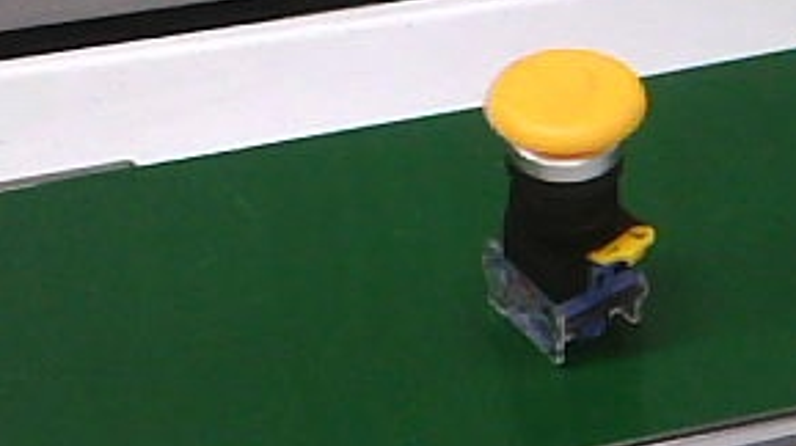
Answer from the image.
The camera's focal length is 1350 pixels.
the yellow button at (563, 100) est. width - 0.037 metres
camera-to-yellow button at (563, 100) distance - 0.316 metres
